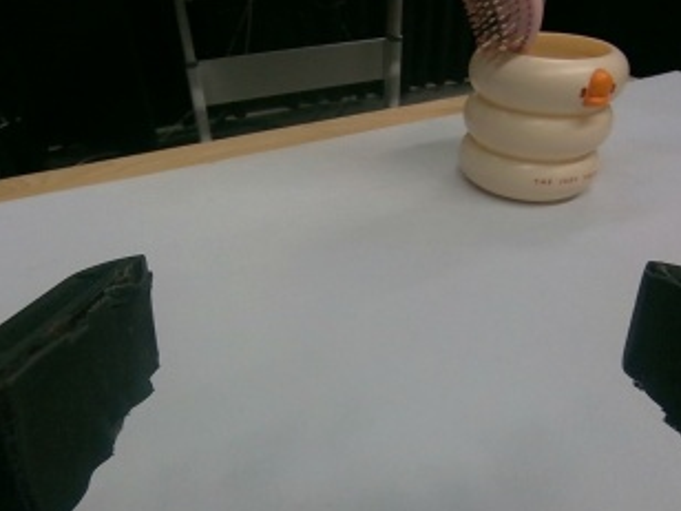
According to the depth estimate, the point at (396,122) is 21.1 inches from the camera.
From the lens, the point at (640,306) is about 3.3 inches away.
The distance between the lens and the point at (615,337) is 9.4 inches.
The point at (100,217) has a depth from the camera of 13.5 inches.
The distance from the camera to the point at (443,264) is 11.5 inches.
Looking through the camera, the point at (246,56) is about 64.2 inches away.
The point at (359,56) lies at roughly 69.8 inches from the camera.
